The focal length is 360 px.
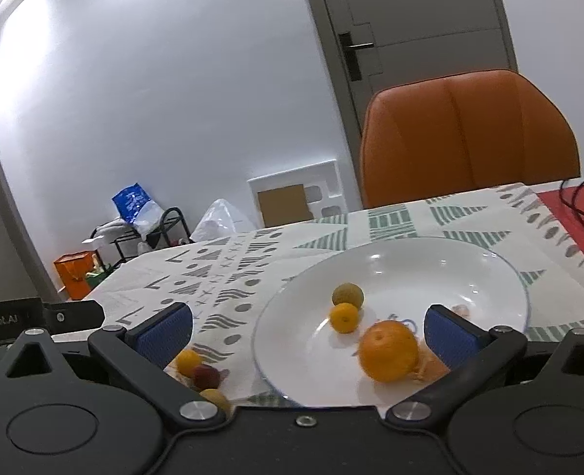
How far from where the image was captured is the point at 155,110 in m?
1.812

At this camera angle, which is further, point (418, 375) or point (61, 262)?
point (61, 262)

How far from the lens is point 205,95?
1.718 metres

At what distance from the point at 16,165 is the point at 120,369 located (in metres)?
3.013

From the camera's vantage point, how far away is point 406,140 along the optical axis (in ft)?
2.219

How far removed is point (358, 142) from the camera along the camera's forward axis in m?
1.658

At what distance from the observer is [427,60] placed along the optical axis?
1417mm

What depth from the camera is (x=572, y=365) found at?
65 mm

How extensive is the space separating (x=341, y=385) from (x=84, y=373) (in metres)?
0.201

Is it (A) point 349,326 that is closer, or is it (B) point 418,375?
(B) point 418,375

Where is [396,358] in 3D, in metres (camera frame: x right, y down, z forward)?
(0.066, 0.078, 0.217)

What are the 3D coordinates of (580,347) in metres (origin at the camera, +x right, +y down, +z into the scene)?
(0.070, 0.028, 0.065)

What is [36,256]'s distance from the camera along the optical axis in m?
2.295

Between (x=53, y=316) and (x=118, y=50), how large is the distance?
2048mm

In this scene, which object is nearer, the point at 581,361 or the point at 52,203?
the point at 581,361

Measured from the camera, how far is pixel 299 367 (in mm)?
262

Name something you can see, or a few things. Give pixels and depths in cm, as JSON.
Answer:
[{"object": "white plate", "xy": [481, 268], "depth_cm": 26.9}, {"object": "orange", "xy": [389, 358], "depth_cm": 21.9}]

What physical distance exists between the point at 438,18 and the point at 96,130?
6.545 ft
